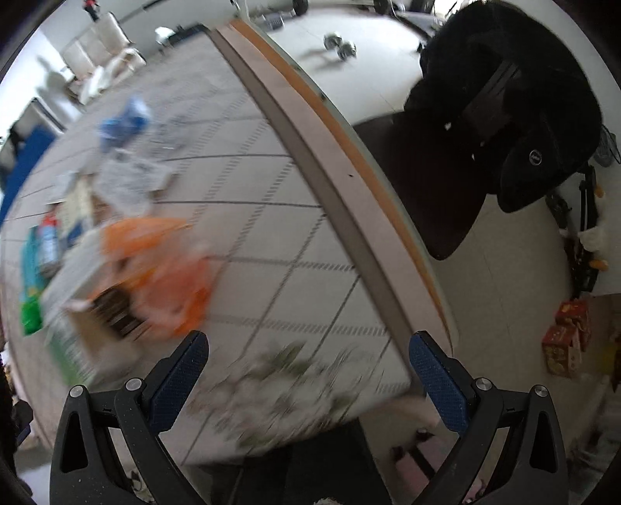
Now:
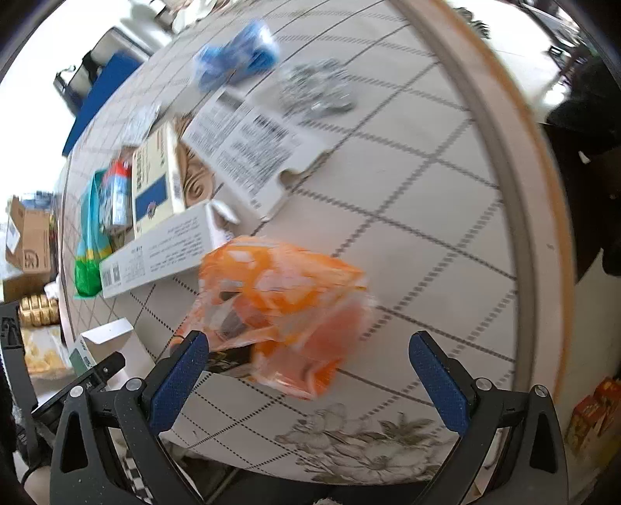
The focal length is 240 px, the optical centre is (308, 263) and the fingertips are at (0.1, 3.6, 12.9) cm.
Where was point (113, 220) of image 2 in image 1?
[46, 260]
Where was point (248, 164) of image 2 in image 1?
[131, 194]
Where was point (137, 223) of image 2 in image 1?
[64, 257]
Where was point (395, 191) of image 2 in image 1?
[216, 183]
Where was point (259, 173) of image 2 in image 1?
[138, 197]
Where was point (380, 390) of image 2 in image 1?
[243, 326]
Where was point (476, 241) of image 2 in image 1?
[278, 193]
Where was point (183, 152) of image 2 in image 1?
[92, 198]
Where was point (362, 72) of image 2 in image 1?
[198, 118]
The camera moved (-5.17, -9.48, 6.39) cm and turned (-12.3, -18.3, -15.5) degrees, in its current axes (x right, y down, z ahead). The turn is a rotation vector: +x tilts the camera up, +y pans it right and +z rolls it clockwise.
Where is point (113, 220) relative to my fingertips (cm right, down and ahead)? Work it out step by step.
Match in image 1: (46, 260)
Lens distortion: too large to triangulate
Estimated depth ≈ 19.9 cm
Right of the camera ≈ -21.7 cm
Down from the camera ≈ -4.9 cm
Offset = (right, down, depth) − fingertips = (-21.7, -4.9, 19.9) − (0.1, 3.6, 12.9) = (-21.8, -8.5, 7.0) cm
Would the fingertips close on that exact spot? no
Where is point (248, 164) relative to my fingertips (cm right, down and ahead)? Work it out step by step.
Match in image 1: (131, 194)
Lens distortion: too large to triangulate
Estimated depth ≈ 18.1 cm
Right of the camera ≈ -4.9 cm
Down from the camera ≈ -8.1 cm
Offset = (right, down, depth) − fingertips = (-4.9, -8.1, 18.1) − (0.1, 3.6, 12.9) = (-5.0, -11.7, 5.2) cm
Would the fingertips close on that exact spot? no
